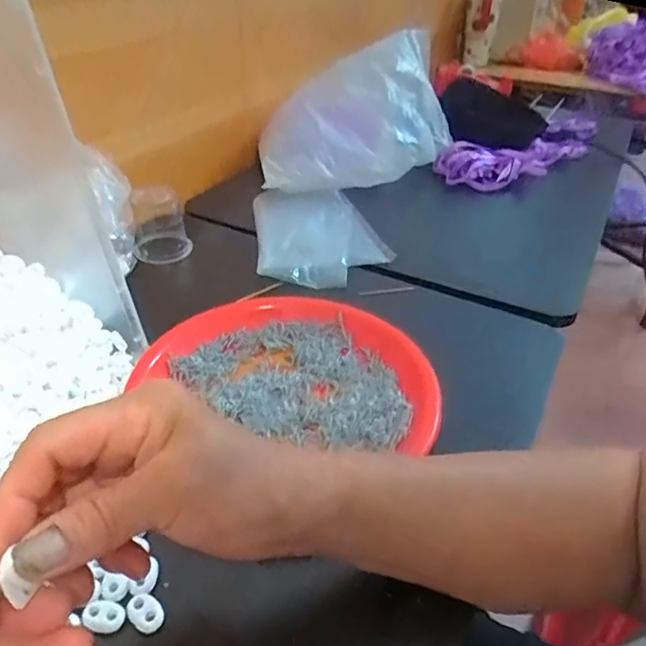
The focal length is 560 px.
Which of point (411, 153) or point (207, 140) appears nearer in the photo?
point (411, 153)

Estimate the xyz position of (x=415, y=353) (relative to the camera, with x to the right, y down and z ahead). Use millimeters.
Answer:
(77, 25, 463)

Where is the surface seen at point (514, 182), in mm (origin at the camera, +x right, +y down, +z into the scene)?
(285, -209, 829)

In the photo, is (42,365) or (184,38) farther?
(184,38)

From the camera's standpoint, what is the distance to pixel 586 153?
0.910 meters

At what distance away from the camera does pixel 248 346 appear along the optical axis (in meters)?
0.489

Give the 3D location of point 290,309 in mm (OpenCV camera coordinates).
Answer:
(-30, -12, 514)

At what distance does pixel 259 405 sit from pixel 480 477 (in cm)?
17.6

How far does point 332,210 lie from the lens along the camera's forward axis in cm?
71.8

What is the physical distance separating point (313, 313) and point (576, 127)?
0.838m

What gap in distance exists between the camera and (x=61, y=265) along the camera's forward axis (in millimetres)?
449

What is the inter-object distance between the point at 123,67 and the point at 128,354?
521 mm

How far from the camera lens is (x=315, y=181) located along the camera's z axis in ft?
2.310

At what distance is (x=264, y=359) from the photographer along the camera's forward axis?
0.479m

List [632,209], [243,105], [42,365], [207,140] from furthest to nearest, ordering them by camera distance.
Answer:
[632,209], [207,140], [243,105], [42,365]

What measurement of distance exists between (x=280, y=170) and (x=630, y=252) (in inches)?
75.00

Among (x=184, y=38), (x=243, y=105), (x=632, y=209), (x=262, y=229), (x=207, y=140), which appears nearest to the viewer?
(x=262, y=229)

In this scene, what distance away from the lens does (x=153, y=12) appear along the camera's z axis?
69.9cm

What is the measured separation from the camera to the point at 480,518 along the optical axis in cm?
28.9

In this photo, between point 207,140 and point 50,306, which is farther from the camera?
point 207,140

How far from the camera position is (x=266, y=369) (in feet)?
1.526

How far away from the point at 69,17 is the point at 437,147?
535mm

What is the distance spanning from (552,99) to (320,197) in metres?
1.158
